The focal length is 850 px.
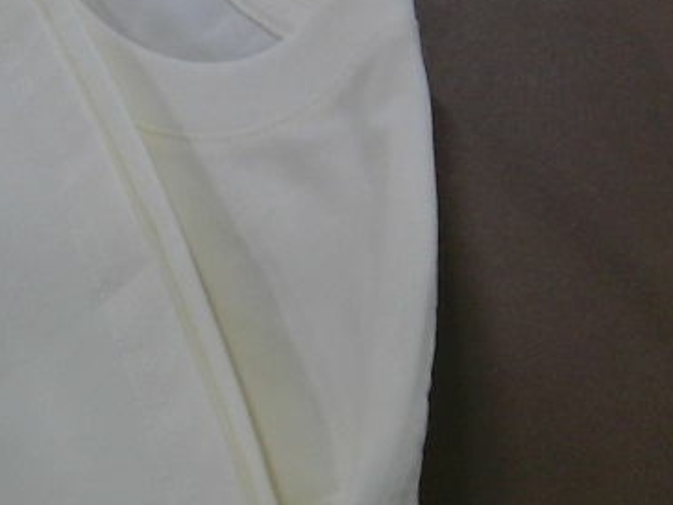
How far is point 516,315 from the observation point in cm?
22.9

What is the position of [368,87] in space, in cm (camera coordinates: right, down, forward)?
(0.9, -4.6, 24.6)

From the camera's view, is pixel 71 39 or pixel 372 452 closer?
pixel 372 452

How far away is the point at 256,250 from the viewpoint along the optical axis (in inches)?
9.58

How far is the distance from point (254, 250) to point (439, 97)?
0.218 ft

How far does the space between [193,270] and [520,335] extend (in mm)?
93

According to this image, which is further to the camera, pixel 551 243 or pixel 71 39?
pixel 71 39

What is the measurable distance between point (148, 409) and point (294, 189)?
0.076m

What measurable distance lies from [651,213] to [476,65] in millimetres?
61

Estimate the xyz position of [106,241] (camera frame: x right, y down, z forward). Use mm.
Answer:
(-69, -3, 252)

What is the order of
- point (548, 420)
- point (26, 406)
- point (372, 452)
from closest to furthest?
1. point (372, 452)
2. point (548, 420)
3. point (26, 406)

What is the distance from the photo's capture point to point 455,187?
0.238m

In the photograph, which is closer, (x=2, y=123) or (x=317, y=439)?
(x=317, y=439)

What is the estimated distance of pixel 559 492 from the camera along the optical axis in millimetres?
219

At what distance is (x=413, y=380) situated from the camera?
19.7 centimetres

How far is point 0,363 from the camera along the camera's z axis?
25.0 cm

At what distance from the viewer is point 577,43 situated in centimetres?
24.0

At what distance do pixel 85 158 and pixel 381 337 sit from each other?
112 mm

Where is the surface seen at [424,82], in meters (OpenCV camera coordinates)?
(0.024, -0.046, 0.243)

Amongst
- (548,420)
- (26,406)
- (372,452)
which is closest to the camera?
(372,452)

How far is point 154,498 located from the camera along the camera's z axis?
0.233 metres

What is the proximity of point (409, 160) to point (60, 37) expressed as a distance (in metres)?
0.118

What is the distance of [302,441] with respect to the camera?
0.752ft
